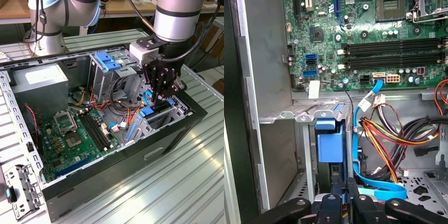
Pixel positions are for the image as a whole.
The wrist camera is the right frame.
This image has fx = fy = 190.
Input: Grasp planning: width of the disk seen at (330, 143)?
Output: It's about 2.2 cm across.
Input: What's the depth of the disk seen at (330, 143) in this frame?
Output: Approximately 16.3 cm.
